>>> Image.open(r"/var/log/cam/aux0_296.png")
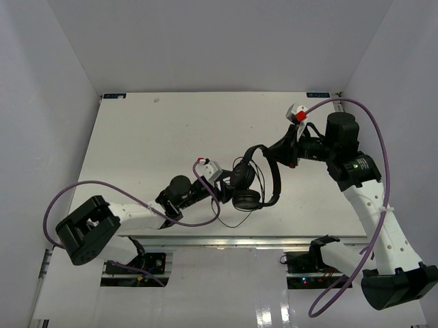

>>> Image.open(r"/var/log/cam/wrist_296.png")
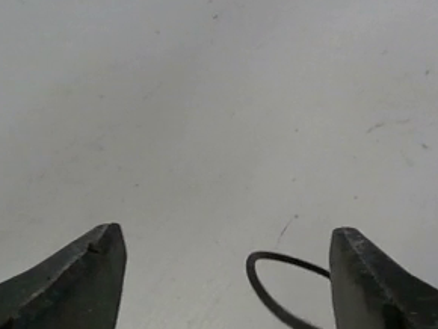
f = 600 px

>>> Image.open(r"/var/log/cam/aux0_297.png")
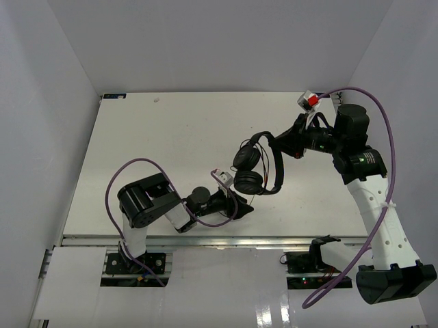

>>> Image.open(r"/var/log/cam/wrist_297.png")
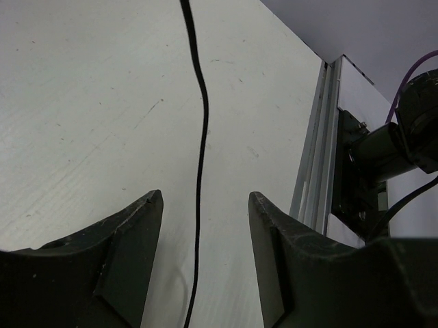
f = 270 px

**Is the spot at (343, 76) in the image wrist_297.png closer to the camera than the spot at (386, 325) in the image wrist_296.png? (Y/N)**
N

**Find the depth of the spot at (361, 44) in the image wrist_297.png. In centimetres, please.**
51.2

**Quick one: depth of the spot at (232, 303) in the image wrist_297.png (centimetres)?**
18.3

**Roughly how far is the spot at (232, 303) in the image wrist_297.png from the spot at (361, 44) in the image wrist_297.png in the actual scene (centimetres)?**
53.9

